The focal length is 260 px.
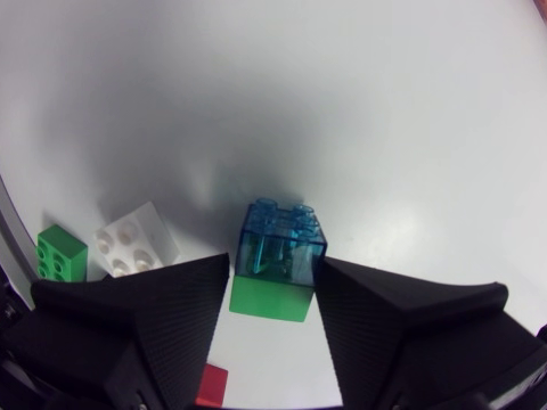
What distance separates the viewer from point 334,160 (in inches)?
4.40

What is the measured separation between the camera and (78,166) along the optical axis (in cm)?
11.4

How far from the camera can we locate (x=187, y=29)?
94mm

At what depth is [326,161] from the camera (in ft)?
0.368

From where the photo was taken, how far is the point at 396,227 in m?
0.121

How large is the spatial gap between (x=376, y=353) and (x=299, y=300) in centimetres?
4.8

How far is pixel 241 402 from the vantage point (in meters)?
0.171

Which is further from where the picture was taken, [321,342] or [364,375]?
[321,342]

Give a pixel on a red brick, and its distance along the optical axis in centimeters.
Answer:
(213, 385), 13.9 centimeters

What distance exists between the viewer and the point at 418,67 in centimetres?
9.7

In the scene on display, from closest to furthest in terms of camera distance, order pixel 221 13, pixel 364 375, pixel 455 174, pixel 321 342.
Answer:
pixel 364 375
pixel 221 13
pixel 455 174
pixel 321 342

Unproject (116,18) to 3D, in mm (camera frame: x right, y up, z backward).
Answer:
(-82, 96, -90)

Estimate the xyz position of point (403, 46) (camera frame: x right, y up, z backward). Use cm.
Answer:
(6.2, 7.4, -9.4)

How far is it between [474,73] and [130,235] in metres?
0.193

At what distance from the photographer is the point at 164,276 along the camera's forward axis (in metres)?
0.079

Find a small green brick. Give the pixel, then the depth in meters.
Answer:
(63, 251), 0.112 meters

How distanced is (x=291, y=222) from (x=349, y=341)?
56 mm

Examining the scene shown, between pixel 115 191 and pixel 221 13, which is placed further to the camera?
pixel 115 191

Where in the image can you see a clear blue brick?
(278, 238)

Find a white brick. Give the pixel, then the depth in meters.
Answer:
(136, 238), 0.104 meters

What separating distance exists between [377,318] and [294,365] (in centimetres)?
11.9
